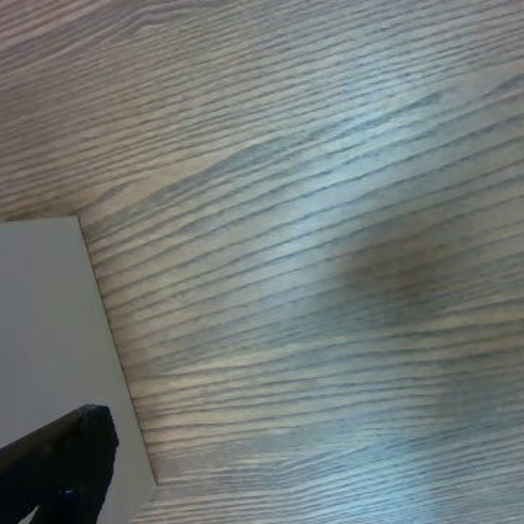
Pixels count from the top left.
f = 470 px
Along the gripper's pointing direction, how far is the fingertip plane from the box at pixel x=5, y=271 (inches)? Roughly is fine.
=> 5 inches.
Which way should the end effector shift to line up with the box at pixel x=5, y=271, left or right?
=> Left.
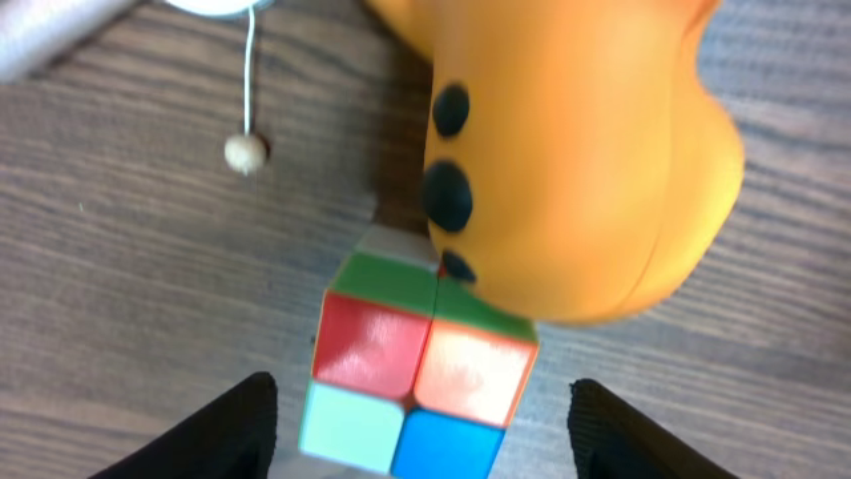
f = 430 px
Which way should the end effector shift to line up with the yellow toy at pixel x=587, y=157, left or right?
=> Right.
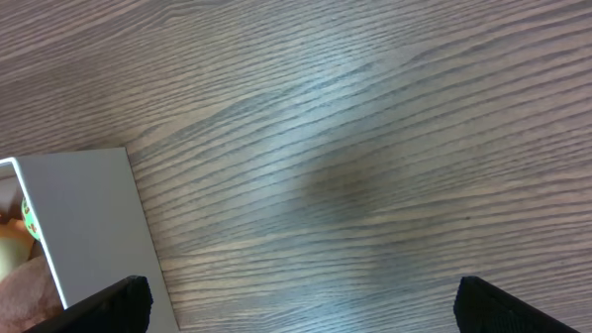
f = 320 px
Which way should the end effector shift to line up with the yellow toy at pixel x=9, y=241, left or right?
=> Left.
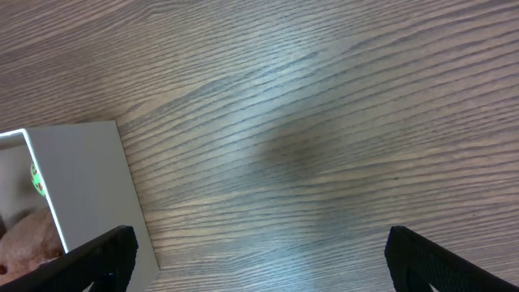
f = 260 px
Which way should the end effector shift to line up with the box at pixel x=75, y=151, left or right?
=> Left.
